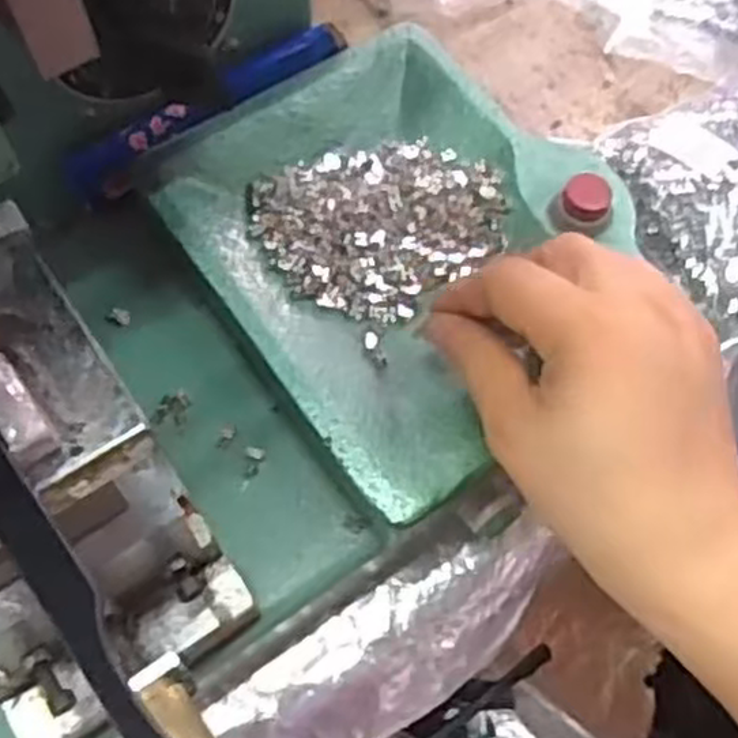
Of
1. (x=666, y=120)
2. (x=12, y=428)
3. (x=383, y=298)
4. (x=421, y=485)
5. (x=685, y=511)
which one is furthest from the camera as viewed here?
(x=666, y=120)

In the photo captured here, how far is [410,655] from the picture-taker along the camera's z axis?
0.395 m

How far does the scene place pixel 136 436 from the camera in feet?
0.740

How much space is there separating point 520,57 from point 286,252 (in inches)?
9.30

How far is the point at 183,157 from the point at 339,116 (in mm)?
73

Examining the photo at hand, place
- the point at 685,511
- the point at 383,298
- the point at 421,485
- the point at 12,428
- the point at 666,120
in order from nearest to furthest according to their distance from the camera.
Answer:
the point at 12,428 < the point at 685,511 < the point at 421,485 < the point at 383,298 < the point at 666,120

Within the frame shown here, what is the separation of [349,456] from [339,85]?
0.587 feet

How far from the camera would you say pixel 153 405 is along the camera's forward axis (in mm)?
379

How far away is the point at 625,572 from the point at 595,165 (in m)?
0.194

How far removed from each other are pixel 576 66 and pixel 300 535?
330mm

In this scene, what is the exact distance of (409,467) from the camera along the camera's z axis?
34.2cm

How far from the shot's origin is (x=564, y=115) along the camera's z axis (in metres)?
0.520

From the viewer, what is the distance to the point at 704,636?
0.280 meters

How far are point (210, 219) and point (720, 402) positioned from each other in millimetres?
213

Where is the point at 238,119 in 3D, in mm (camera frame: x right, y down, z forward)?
(-57, -109, 411)

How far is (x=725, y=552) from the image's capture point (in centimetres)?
28.5

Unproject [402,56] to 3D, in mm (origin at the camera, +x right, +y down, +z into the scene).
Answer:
(15, -144, 430)

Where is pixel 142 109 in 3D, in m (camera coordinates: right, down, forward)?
(-0.093, -0.107, 0.386)

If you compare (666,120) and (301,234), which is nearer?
(301,234)

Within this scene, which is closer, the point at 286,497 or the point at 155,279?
the point at 286,497

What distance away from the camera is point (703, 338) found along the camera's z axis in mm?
299

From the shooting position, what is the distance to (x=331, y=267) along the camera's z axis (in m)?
0.384

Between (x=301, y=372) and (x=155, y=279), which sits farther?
(x=155, y=279)
